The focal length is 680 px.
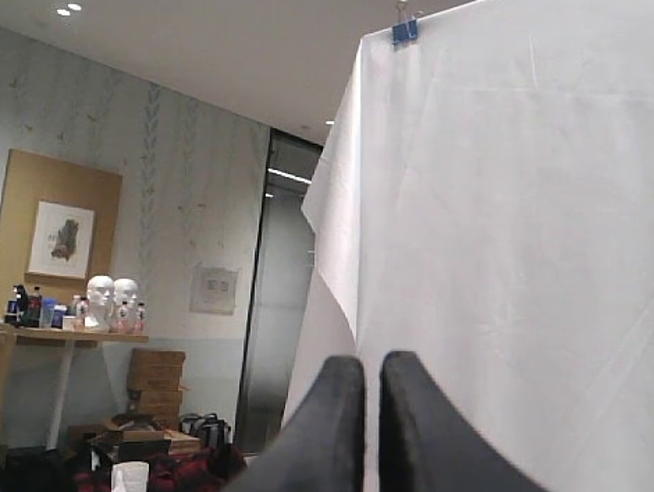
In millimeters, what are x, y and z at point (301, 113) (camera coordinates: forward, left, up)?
(5733, 214, 1105)

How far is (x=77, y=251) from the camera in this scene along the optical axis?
5175mm

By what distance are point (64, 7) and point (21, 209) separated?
4.715 ft

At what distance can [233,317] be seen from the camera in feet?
19.522

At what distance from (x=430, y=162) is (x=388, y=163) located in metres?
0.094

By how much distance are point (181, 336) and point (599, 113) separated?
5.077 meters

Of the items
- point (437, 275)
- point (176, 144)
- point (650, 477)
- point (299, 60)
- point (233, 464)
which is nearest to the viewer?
point (650, 477)

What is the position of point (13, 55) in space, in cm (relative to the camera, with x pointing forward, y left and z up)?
(499.1, 222.8, 135.7)

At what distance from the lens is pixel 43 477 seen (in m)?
4.210

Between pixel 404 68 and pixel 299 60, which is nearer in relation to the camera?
pixel 404 68

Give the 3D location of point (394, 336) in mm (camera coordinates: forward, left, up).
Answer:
(1036, -102, -137)

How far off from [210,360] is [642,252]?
5252mm

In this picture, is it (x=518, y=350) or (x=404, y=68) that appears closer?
(x=518, y=350)

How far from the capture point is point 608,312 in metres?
0.817

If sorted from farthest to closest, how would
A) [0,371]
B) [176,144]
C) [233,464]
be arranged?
[176,144] → [0,371] → [233,464]

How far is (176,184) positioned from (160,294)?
0.909 m

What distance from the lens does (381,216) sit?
112.5cm

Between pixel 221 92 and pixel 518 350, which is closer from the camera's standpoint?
pixel 518 350

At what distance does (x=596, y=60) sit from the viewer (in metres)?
0.896

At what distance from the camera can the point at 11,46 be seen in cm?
499.5

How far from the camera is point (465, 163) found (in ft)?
3.331

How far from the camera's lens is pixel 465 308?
0.955 m

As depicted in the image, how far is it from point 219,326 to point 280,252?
863 millimetres
